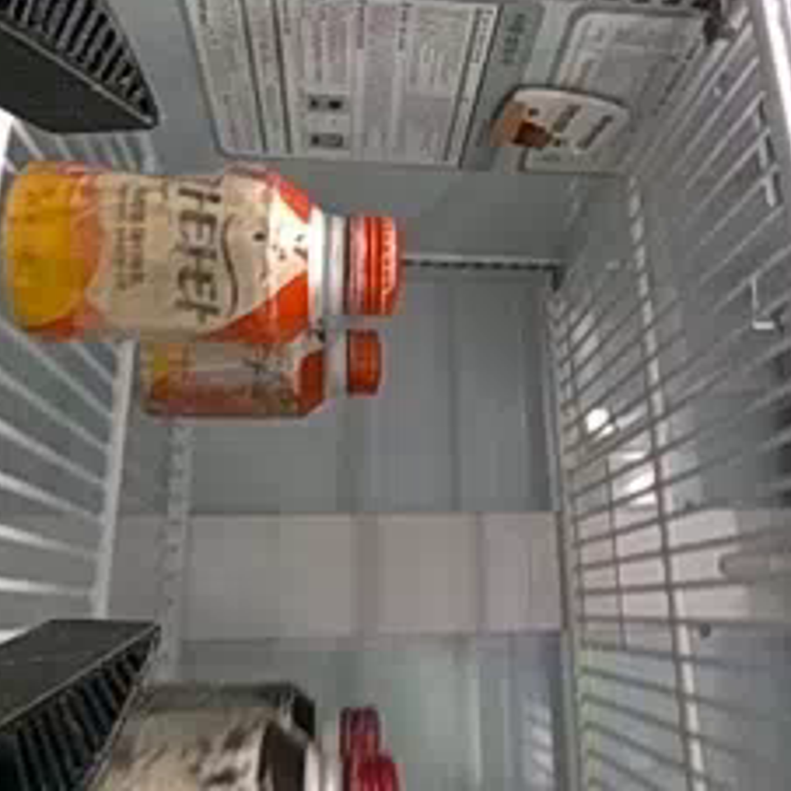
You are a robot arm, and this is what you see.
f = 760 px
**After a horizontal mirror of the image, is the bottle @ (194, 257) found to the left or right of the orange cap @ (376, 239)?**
right

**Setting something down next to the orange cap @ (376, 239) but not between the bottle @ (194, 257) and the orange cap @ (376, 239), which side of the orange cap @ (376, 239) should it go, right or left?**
right

